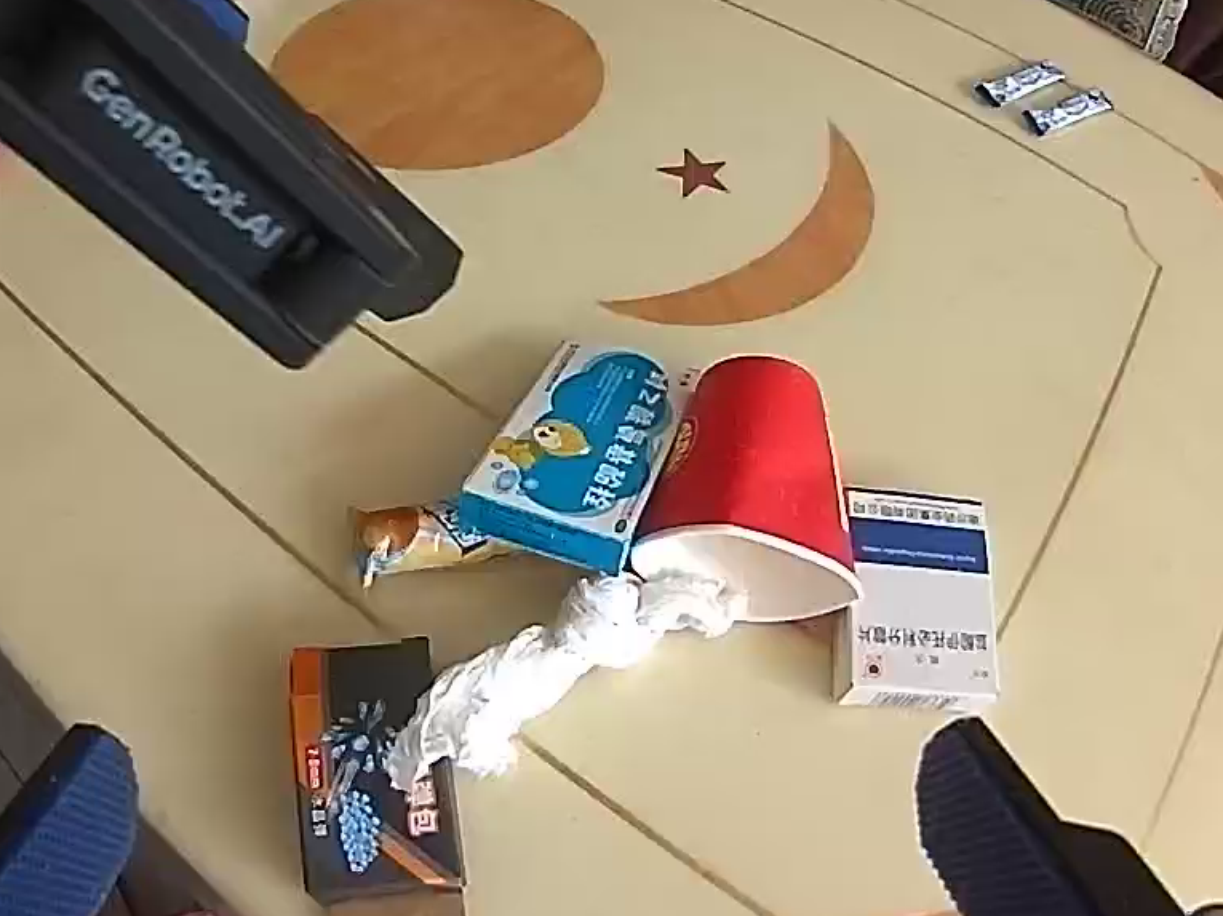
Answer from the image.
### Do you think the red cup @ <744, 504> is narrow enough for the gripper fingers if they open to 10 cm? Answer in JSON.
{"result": true}

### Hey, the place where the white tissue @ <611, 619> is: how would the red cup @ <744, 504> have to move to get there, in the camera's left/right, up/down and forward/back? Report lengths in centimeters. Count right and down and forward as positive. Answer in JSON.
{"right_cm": -4.5, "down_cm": 4.0, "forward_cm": 0.5}

